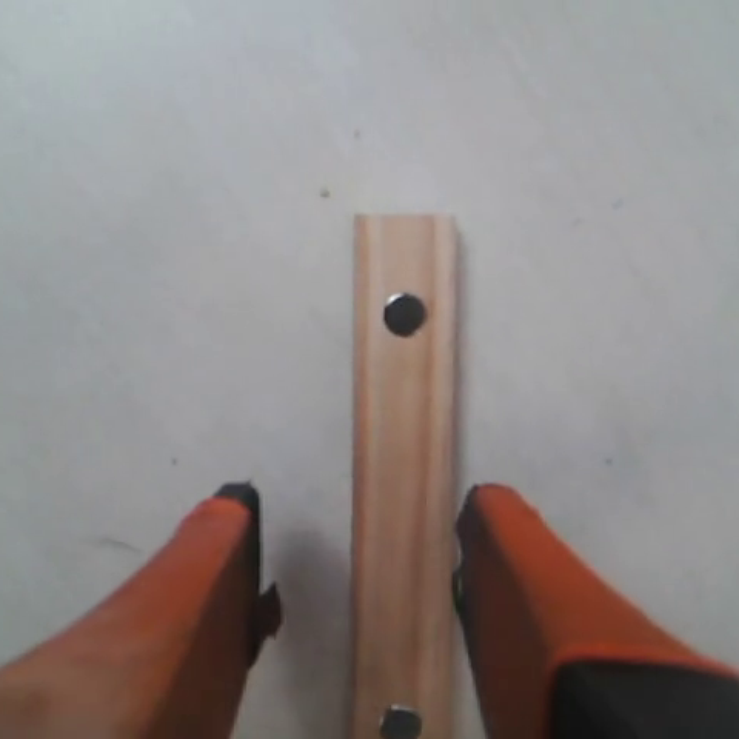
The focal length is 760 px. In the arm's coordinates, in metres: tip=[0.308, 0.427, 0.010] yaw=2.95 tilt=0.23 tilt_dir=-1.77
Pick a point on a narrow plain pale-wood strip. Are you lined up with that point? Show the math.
Narrow plain pale-wood strip: at (405, 253)
Spot straight below the gripper: (366, 528)
Error right in the picture ~ 0.006 m
Error up in the picture ~ 0.045 m
Picture right, in the arm's axes = (cos(yaw), sin(yaw)) = (cos(2.95), sin(2.95)) = (-0.982, 0.190)
Picture up, in the arm's axes = (-sin(yaw), cos(yaw)) = (-0.190, -0.982)
Move = error right * picture right + error up * picture up = 0.006 * (-0.982, 0.190) + 0.045 * (-0.190, -0.982) = (-0.014, -0.043) m
New position = tip + move = (0.308, 0.427) + (-0.014, -0.043) = (0.294, 0.384) m
Length of the move = sqrt((-0.014)**2 + (-0.043)**2) = 0.045 m
Lined up (within 0.02 m)? 0.045 >= 0.02, so no
